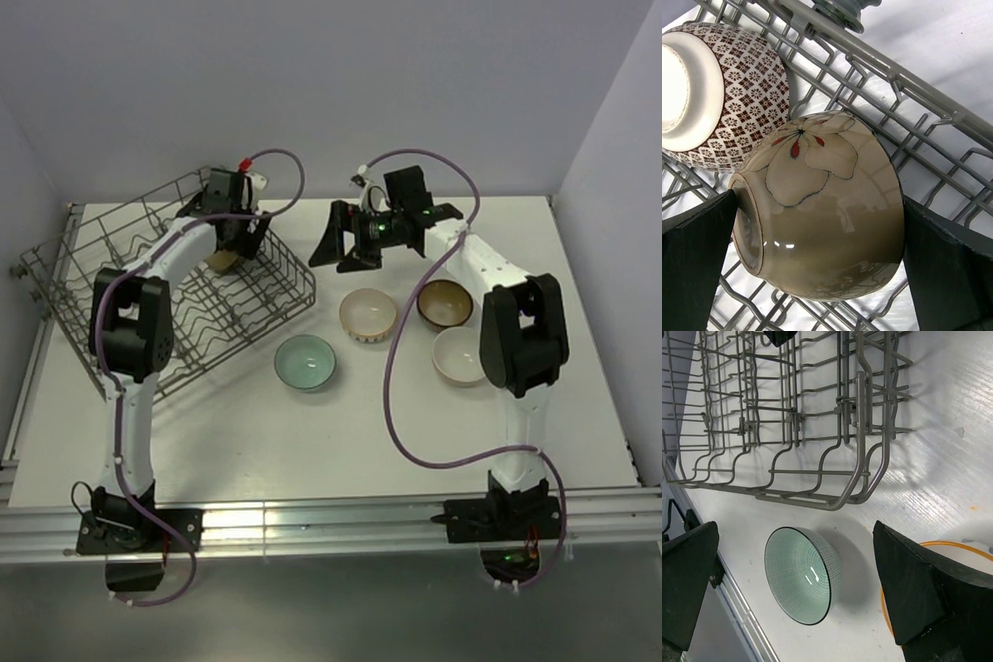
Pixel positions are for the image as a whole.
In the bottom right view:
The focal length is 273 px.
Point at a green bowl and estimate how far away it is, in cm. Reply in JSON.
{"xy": [802, 572], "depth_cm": 35.5}
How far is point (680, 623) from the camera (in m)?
0.105
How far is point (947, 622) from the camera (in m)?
0.071
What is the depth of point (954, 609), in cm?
6.8
